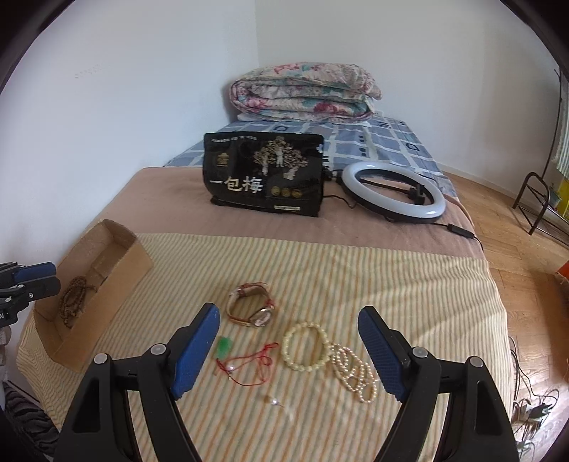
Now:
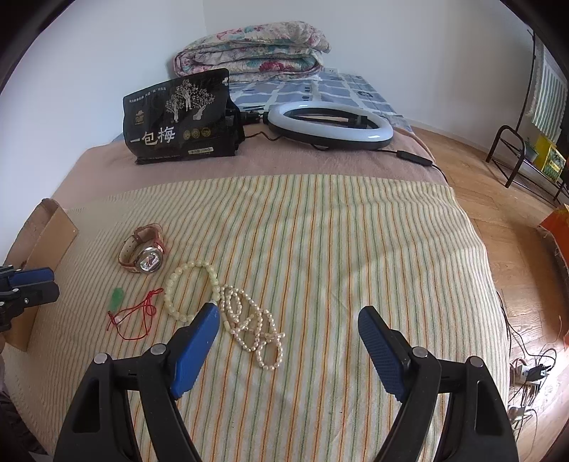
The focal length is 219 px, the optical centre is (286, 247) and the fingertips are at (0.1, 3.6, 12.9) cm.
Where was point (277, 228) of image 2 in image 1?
[370, 299]
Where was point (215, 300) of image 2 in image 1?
[327, 354]
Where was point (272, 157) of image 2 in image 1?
[352, 225]
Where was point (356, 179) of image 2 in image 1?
[421, 256]
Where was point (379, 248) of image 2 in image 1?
[436, 317]
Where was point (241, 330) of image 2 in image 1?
[349, 377]
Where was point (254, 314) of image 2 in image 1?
[357, 365]
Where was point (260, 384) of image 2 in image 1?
[359, 413]
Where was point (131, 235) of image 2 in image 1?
[236, 289]
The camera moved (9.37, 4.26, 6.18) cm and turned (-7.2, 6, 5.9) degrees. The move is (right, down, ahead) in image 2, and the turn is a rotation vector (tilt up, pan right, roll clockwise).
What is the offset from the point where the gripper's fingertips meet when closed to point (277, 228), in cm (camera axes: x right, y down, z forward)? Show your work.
Match in image 1: (370, 299)
Lens distortion: too large to triangulate
Estimated depth ≈ 22.3 cm
Right of the camera = (x - centre x) · depth / focal length = (277 - 286) · 22.3 / 219 = -0.9 cm
Down from the camera = (y - centre y) · depth / focal length = (228 - 247) · 22.3 / 219 = -1.9 cm
From the fingertips = (right, down, depth) - fingertips = (-0.9, -1.9, 22.3) - (0.1, 3.6, 12.9) = (-1.0, -5.5, 9.4) cm
Would closing now pinch that exact spot? no
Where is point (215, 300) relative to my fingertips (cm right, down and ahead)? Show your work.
Match in image 1: (327, 354)
Lens distortion: too large to triangulate
Estimated depth ≈ 17.8 cm
Right of the camera ≈ -6.1 cm
Down from the camera ≈ 4.6 cm
From the fingertips = (right, down, depth) - fingertips = (-6.1, 4.6, 17.8) - (0.1, 3.6, 12.9) = (-6.2, 1.0, 4.9) cm
Would closing now pinch that exact spot? no
